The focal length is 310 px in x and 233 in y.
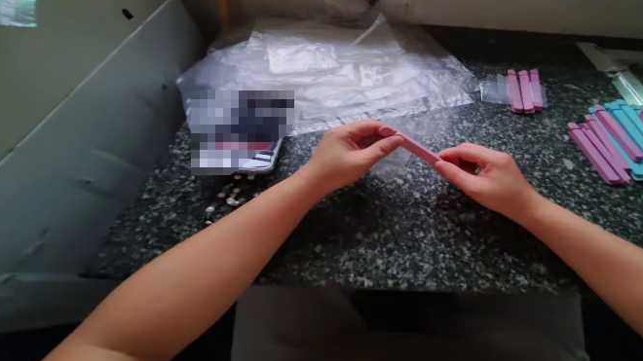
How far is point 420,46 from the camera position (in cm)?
48.5

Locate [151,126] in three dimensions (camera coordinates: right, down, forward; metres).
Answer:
(-0.233, -0.106, 0.474)

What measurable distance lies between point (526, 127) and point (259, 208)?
37.5cm

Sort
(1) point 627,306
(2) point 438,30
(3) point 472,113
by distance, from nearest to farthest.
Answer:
(1) point 627,306
(3) point 472,113
(2) point 438,30

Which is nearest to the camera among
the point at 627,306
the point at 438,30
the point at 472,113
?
the point at 627,306

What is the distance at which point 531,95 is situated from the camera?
1.288ft

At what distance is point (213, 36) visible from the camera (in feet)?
1.82

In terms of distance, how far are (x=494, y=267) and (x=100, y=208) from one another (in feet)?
1.36

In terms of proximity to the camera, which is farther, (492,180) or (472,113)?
(472,113)

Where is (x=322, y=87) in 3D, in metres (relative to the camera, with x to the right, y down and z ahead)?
(-0.001, -0.182, 0.437)

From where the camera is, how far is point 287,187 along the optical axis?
30.0 centimetres

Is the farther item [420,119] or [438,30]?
[438,30]

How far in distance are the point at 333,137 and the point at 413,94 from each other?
211 millimetres

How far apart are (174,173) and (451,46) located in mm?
518

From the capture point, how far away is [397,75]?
44.3 cm

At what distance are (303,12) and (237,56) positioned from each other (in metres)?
0.18

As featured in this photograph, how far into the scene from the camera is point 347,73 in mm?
443

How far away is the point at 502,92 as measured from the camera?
0.41 m

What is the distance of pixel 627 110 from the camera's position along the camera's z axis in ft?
1.16

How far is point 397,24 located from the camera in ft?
1.71

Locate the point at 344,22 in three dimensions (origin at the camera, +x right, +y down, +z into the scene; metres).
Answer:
(0.038, -0.399, 0.521)

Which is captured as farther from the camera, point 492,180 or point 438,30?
point 438,30

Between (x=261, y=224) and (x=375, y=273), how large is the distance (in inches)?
5.07
